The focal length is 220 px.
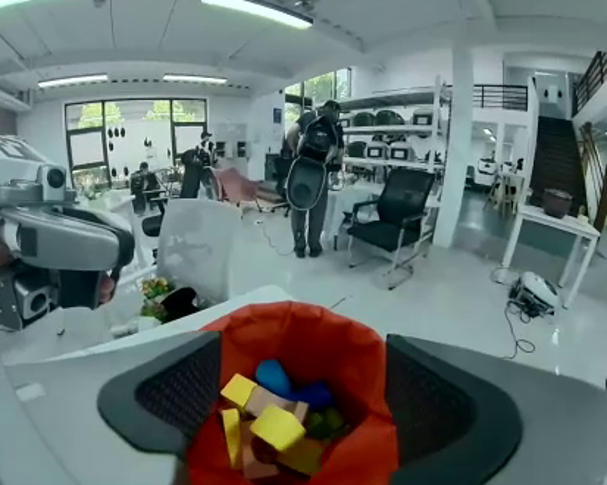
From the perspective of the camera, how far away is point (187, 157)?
1954 mm

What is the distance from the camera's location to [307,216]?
2.30 metres

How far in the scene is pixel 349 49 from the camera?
2578 mm

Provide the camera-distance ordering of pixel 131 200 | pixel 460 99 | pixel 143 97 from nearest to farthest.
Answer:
pixel 131 200 < pixel 460 99 < pixel 143 97

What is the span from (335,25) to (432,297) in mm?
3518

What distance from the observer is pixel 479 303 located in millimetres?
1602

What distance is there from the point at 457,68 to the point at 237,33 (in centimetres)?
303.5

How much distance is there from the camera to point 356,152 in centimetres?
298.5

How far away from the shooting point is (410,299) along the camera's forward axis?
1.72m

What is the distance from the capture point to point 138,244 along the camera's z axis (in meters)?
1.68

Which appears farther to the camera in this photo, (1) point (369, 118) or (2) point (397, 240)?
(1) point (369, 118)

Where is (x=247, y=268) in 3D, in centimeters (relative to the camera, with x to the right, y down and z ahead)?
(-55.3, 25.8, 215.0)

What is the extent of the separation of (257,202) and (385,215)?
297.0cm

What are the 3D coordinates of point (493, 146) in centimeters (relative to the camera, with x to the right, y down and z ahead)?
(635.7, -310.1, 566.3)

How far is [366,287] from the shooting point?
6.180 feet

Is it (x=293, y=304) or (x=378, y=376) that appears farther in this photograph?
(x=293, y=304)

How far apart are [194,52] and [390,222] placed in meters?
4.09

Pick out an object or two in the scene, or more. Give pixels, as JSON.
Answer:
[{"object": "red liner", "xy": [350, 463]}]
